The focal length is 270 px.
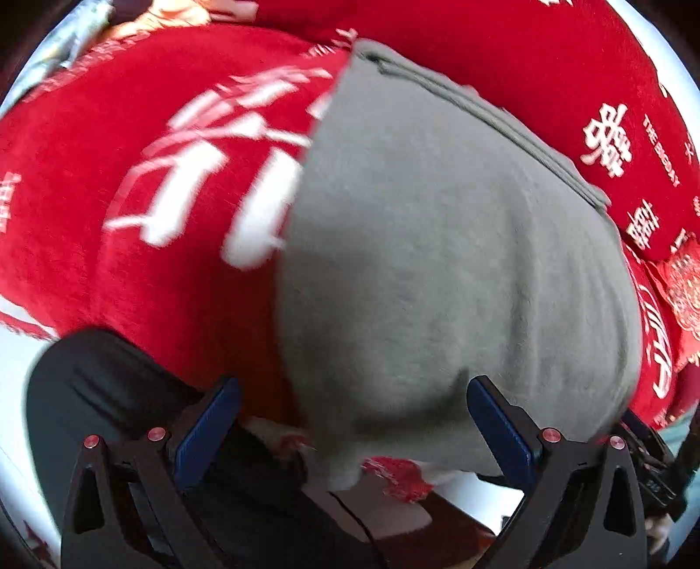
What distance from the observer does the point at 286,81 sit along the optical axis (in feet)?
0.469

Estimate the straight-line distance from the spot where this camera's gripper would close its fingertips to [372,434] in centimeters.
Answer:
3.6

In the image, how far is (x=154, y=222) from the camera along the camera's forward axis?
3.72 inches

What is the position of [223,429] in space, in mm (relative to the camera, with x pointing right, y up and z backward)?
(-49, -49, -85)

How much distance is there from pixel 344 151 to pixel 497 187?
0.316 feet

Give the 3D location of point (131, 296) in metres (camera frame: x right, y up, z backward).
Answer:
(-0.097, 0.001, -0.089)

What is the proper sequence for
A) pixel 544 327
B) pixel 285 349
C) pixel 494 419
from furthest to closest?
pixel 544 327, pixel 285 349, pixel 494 419

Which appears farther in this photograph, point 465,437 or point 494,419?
point 465,437

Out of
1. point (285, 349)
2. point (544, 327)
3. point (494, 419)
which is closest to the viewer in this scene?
point (494, 419)

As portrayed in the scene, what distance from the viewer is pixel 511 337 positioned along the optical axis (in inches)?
4.64

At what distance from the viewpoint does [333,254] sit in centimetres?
10.5

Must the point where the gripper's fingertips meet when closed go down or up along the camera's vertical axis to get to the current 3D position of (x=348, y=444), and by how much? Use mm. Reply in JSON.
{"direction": "down", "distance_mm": 28}

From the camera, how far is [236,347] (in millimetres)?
100

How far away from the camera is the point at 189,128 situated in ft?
0.364

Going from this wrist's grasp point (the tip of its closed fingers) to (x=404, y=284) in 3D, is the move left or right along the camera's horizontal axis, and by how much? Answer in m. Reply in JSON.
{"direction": "right", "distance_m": 0.021}

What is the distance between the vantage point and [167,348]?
9.3cm

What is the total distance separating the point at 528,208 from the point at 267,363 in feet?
0.595

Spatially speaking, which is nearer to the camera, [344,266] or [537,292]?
[344,266]

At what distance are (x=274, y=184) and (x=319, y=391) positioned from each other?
89 millimetres

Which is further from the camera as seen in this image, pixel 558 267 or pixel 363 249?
pixel 558 267

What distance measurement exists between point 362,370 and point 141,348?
0.315 ft

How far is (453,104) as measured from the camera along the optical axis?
0.620 feet

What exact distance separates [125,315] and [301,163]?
104 mm

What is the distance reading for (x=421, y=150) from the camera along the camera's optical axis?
13.0 cm

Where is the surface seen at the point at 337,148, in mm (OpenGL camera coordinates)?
(-7, 72, -115)

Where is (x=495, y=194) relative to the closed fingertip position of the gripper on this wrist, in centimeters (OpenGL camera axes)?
(8.6, 9.7, -0.6)

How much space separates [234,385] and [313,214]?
7.6 centimetres
